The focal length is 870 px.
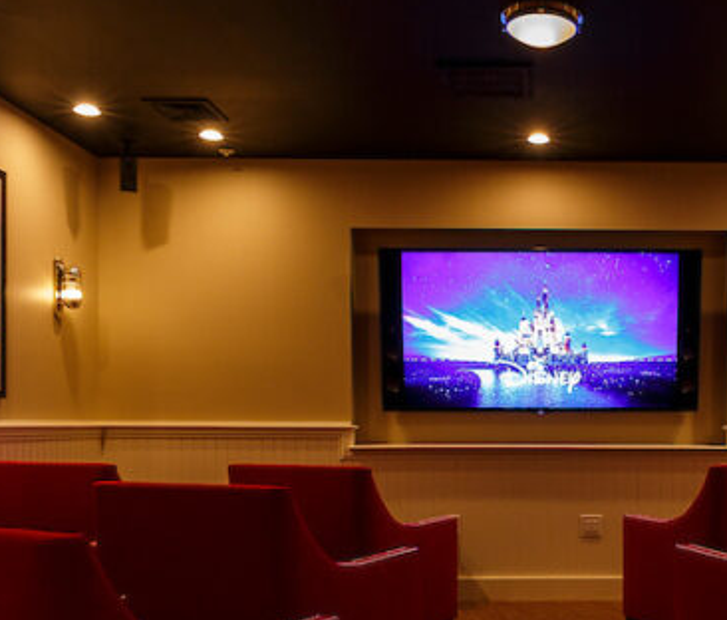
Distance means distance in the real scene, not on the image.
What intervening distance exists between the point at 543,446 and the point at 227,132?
8.94 feet

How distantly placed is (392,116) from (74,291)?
2.21 m

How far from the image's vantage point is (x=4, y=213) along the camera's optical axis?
17.4 feet

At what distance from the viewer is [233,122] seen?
18.2 ft

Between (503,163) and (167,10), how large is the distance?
99.0 inches

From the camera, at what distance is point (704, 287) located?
228 inches

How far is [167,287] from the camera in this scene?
20.4 ft

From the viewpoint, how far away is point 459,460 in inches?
218

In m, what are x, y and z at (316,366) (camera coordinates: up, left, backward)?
(-0.40, 0.28, -6.01)

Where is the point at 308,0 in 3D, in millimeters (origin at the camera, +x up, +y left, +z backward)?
(1269, 187, -3995)

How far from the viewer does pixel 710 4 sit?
145 inches

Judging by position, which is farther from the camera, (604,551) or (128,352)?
(128,352)

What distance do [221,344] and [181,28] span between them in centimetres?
233

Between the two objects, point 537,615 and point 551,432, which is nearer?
point 537,615

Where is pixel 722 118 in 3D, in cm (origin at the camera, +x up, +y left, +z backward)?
(111, -208, -493)

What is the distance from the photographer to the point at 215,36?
4.40m

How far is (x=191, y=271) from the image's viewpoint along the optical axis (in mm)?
6215

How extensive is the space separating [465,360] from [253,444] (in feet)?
4.95

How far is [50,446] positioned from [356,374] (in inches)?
74.6

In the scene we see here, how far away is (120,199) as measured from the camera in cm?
633
